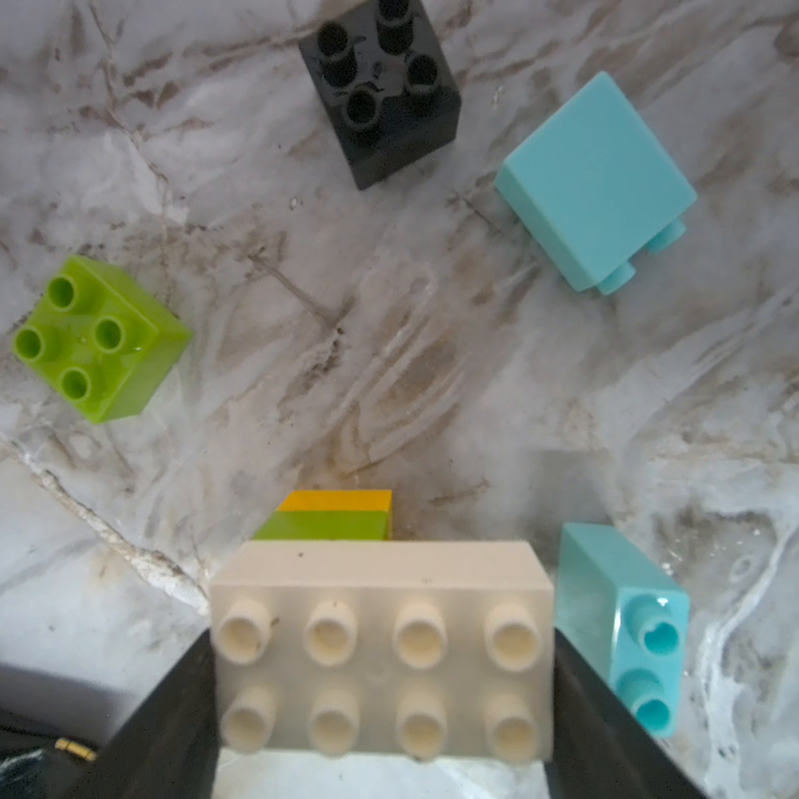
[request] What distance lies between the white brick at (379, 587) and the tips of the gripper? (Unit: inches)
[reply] 0.9
